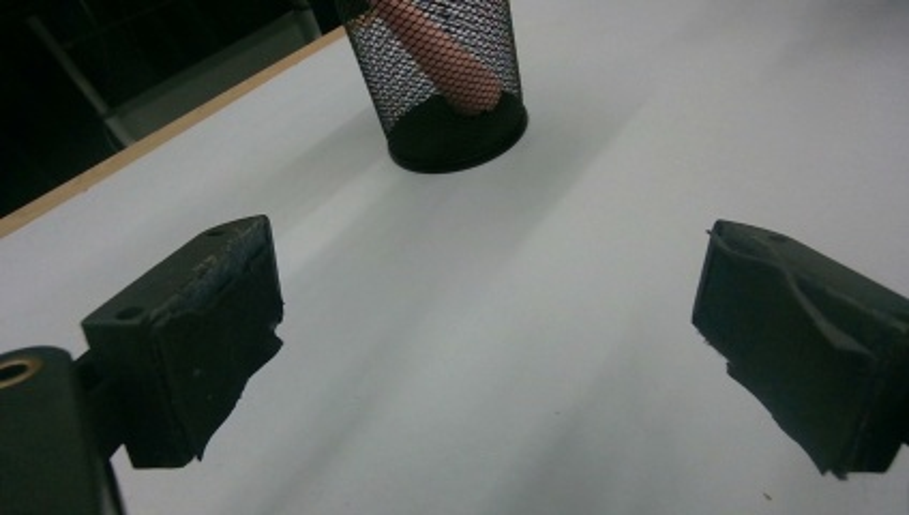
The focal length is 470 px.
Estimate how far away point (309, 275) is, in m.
0.216
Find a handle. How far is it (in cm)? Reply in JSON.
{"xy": [446, 54], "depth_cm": 21.2}
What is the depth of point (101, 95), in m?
1.360
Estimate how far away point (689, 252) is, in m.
0.176
